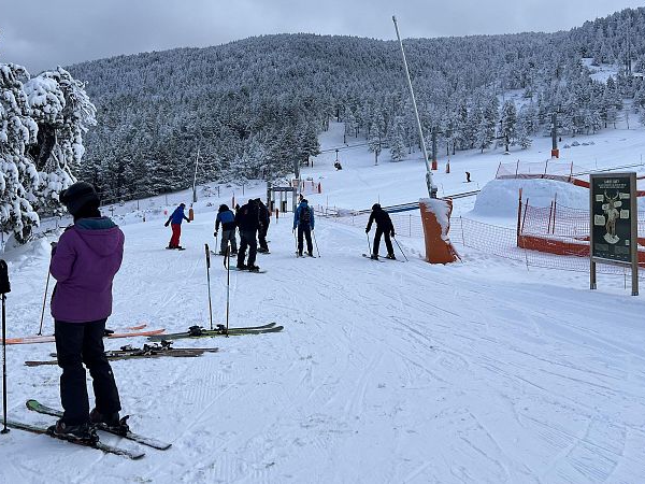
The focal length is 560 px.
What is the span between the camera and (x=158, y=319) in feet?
28.4

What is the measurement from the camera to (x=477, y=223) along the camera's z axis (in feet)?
72.8

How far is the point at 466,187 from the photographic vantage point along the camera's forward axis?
137 ft

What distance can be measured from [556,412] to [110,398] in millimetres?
3572

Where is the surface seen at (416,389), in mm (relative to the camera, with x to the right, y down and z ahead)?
(871, 1376, 5282)

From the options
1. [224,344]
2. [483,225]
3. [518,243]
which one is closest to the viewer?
[224,344]

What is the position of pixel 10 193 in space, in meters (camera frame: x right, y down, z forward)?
(-9.25, -1.45, 16.28)

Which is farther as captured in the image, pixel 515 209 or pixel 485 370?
pixel 515 209

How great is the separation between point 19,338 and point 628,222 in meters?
9.51

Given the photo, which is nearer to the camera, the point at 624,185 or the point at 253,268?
the point at 624,185

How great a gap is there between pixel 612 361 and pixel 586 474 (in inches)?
117

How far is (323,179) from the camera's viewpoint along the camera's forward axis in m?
70.1

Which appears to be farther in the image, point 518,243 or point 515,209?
point 515,209

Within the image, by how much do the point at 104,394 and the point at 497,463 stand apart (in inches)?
111

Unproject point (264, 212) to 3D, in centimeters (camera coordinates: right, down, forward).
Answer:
(-164, -84, 1594)

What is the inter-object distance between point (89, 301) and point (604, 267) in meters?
12.4

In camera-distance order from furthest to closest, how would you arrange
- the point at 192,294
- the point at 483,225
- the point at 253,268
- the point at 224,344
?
the point at 483,225
the point at 253,268
the point at 192,294
the point at 224,344

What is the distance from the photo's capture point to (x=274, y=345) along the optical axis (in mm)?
6937

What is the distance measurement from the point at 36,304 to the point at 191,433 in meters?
7.18

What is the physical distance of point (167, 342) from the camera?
6793 mm

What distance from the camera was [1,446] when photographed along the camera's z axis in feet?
12.9

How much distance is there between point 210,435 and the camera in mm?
4209

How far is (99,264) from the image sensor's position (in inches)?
155
